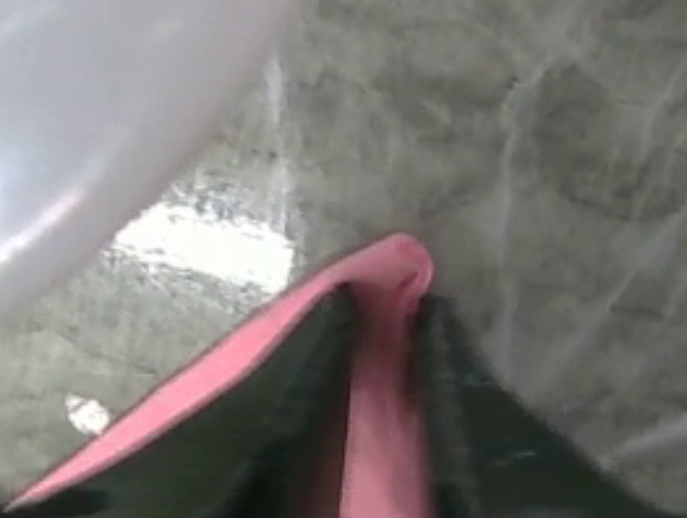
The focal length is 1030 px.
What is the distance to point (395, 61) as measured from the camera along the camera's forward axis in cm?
14.1

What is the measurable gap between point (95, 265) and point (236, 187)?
25mm

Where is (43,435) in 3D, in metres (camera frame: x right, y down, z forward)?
(-0.048, 0.028, 0.169)

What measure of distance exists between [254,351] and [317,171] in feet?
0.099

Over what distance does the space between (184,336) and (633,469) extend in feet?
0.238

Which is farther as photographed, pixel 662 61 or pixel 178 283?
pixel 178 283

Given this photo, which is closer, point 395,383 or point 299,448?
point 299,448

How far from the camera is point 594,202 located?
0.145m

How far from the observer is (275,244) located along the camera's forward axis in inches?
6.02

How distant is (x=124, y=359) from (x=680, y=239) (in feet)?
0.283

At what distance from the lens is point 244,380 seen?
0.359 ft

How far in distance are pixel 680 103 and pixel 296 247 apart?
59 mm

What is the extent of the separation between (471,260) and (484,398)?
50mm

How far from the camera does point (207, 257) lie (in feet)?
0.508

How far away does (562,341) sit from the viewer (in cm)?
15.3

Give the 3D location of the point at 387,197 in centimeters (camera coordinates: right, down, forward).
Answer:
(0.7, -0.9, 14.8)

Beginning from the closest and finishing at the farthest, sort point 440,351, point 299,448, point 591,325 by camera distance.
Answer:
point 299,448, point 440,351, point 591,325

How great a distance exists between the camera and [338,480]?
134 mm

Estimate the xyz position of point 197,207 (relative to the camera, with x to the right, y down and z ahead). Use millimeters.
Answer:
(-21, -8, 152)

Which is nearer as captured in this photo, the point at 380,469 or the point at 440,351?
the point at 440,351

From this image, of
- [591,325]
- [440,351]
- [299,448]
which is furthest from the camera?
[591,325]

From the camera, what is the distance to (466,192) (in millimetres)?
147

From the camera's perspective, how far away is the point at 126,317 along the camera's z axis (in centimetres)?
16.0
